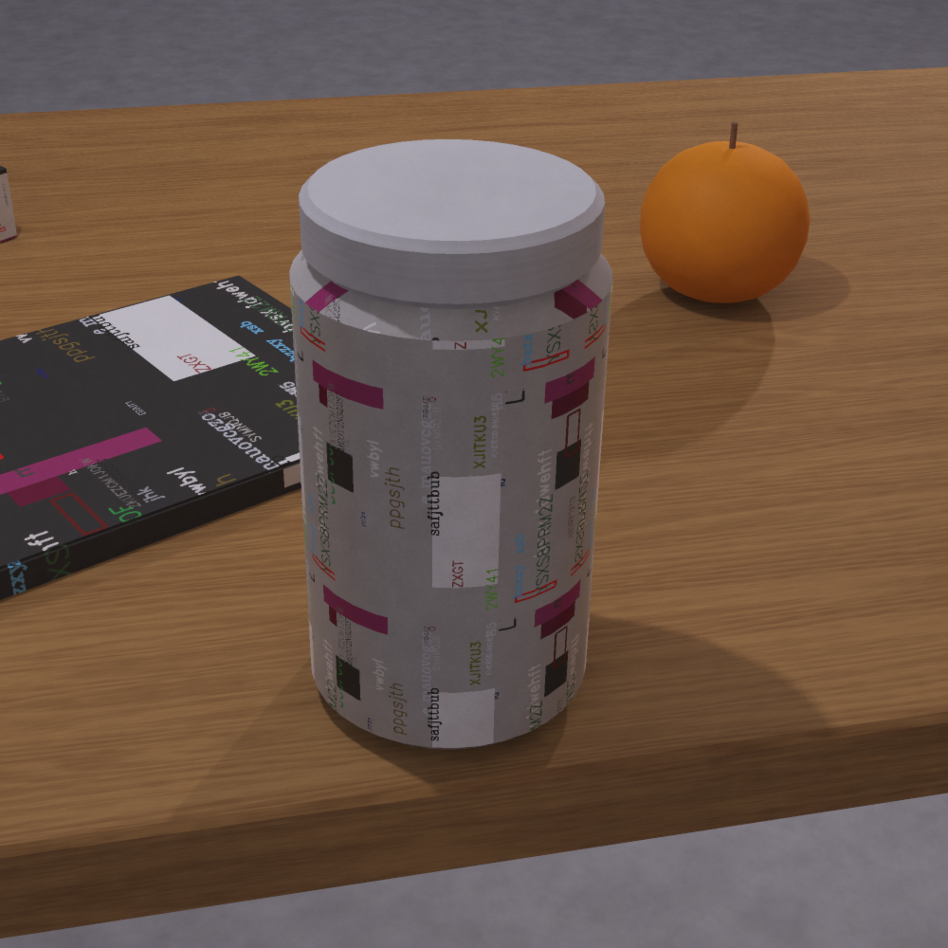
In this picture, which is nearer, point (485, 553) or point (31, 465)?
point (485, 553)

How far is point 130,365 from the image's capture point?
1.703 feet

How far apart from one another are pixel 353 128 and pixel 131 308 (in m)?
0.263

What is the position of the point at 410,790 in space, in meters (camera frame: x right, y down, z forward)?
(-0.015, 0.077, 0.353)

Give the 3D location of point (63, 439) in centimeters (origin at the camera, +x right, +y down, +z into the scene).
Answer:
(-13.4, -1.1, 47.4)

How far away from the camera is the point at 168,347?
53.2 cm

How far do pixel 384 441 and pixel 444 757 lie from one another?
92mm

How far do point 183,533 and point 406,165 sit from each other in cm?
16.3

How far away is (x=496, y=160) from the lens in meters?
0.334

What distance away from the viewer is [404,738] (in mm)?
357

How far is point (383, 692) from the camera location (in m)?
0.352

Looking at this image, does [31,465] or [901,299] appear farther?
[901,299]

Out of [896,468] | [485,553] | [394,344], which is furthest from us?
[896,468]

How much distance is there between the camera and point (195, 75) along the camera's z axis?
3.873 m

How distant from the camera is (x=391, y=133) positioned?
0.777 meters

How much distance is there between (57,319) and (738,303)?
27.5cm

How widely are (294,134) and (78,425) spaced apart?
33.7 cm

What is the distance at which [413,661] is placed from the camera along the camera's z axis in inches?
13.52

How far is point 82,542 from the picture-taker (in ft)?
1.395

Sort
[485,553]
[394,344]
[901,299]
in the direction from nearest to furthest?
[394,344]
[485,553]
[901,299]

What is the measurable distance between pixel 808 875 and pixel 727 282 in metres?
1.064

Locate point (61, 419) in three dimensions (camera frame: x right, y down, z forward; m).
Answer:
(-0.138, -0.018, 0.485)

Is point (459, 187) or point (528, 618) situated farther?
point (528, 618)
